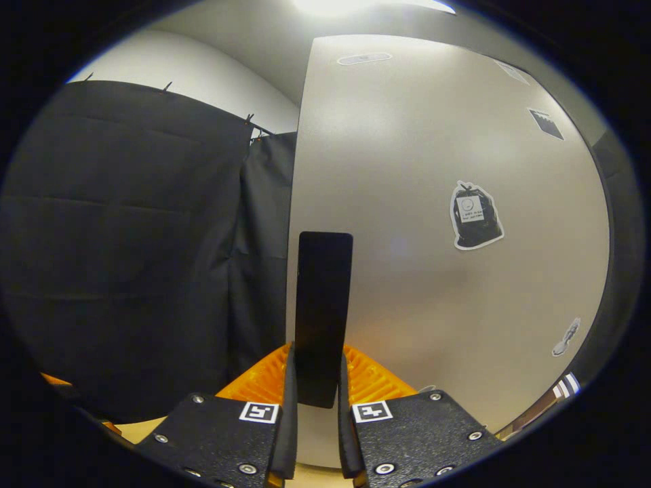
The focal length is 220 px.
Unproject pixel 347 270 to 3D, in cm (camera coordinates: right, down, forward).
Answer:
(1.2, 1.7, 11.8)

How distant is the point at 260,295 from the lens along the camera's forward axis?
2.375ft

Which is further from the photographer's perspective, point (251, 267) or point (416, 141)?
point (251, 267)

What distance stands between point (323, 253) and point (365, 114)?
0.481ft

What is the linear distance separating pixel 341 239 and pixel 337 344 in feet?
0.232

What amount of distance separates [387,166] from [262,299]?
69.3cm

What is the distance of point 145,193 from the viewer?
530 mm

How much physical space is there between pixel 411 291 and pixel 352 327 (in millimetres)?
54

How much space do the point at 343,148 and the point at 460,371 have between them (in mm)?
229

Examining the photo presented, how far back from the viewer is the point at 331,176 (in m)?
0.162

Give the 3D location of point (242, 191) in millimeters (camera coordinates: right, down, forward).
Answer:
(-363, -265, 877)

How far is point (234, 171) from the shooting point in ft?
2.933

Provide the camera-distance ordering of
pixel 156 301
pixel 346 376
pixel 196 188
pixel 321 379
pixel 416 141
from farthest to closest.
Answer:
pixel 196 188
pixel 156 301
pixel 416 141
pixel 321 379
pixel 346 376

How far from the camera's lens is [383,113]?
0.499 feet

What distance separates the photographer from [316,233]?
0.121m

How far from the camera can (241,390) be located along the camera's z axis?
2.93 inches

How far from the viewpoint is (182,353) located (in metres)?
0.545

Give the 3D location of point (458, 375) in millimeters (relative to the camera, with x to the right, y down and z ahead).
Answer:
(109, 118, 118)

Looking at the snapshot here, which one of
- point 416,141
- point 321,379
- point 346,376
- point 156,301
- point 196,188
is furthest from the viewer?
point 196,188

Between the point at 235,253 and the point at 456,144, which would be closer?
the point at 456,144

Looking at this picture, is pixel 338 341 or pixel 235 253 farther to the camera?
pixel 235 253

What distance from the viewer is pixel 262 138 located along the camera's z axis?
3.179 feet

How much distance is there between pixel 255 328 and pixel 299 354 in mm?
673
